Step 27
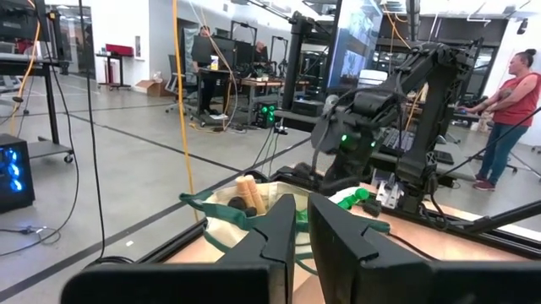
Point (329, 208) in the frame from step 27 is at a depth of 8.9 centimeters.
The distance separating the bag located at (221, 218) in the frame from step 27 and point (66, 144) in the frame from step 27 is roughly 331.9 centimeters.
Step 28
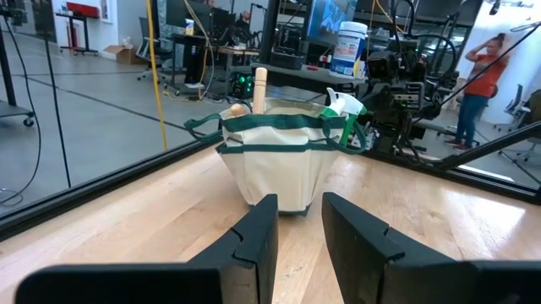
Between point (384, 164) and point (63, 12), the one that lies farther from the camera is point (63, 12).
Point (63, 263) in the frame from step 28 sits 26.7 centimeters from the camera.
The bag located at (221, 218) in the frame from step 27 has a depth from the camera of 35.8 centimeters.
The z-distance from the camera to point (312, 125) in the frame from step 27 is 111.4 centimeters.
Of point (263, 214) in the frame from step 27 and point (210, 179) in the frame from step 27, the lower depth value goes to point (263, 214) in the frame from step 27.
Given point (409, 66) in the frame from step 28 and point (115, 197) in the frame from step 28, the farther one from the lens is point (409, 66) in the frame from step 28.
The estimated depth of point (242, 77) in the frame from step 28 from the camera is 472.6 centimeters.
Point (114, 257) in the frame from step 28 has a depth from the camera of 28.5 centimeters.
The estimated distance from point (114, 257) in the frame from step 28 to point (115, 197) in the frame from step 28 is 11.9 centimeters.
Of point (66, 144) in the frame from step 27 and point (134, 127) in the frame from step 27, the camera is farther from point (134, 127) in the frame from step 27.
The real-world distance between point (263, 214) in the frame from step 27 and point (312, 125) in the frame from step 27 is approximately 74.3 centimeters.
